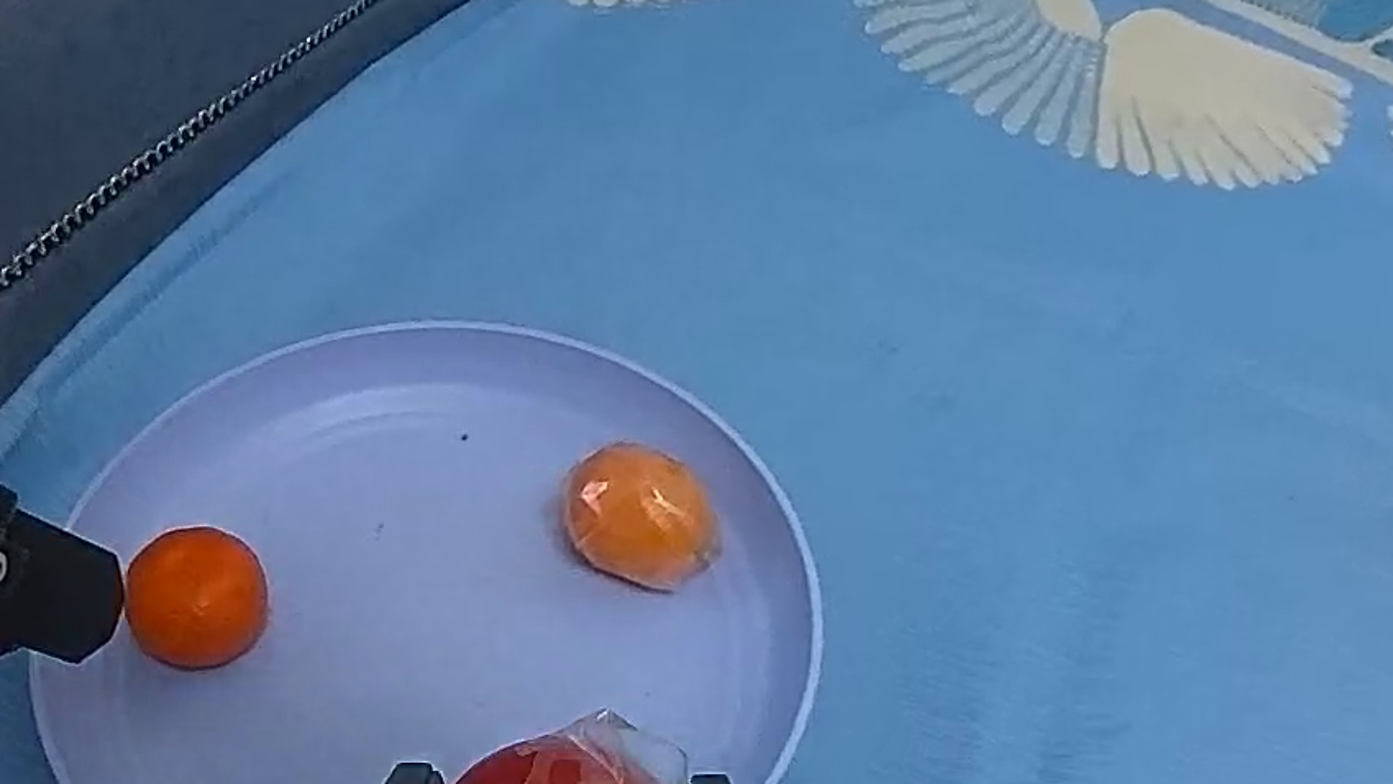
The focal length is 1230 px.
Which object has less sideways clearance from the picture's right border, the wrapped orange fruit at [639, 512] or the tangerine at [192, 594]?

the wrapped orange fruit

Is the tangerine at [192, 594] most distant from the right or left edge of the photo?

right

